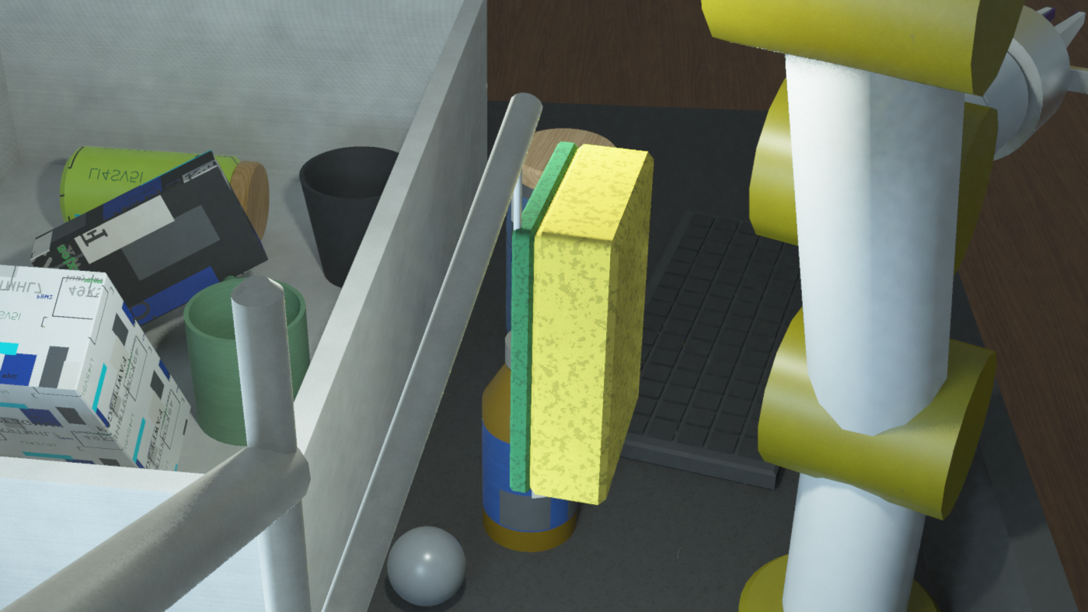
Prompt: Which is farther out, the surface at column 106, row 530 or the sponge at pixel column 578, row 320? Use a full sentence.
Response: Of the surface at column 106, row 530 and the sponge at pixel column 578, row 320, the camera is farther from the surface at column 106, row 530.

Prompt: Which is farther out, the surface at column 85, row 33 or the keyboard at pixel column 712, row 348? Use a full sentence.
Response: Of the surface at column 85, row 33 and the keyboard at pixel column 712, row 348, the camera is farther from the surface at column 85, row 33.

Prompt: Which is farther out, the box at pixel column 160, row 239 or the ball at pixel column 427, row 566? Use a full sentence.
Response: Of the box at pixel column 160, row 239 and the ball at pixel column 427, row 566, the camera is farther from the box.

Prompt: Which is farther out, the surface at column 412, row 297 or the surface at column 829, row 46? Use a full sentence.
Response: Of the surface at column 412, row 297 and the surface at column 829, row 46, the camera is farther from the surface at column 412, row 297.

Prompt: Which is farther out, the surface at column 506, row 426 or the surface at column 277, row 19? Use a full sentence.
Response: Of the surface at column 506, row 426 and the surface at column 277, row 19, the camera is farther from the surface at column 277, row 19.

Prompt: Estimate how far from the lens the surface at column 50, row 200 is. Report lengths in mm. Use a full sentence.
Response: The surface at column 50, row 200 lies at roughly 1198 millimeters from the camera.

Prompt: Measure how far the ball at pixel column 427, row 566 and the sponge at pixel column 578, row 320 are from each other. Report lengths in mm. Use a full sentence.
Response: A string stretched from the ball at pixel column 427, row 566 to the sponge at pixel column 578, row 320 would measure 412 millimeters.

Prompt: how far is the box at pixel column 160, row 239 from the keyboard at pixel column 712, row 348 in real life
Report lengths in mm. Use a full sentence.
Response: From the keyboard at pixel column 712, row 348 to the box at pixel column 160, row 239 it is 370 millimeters.

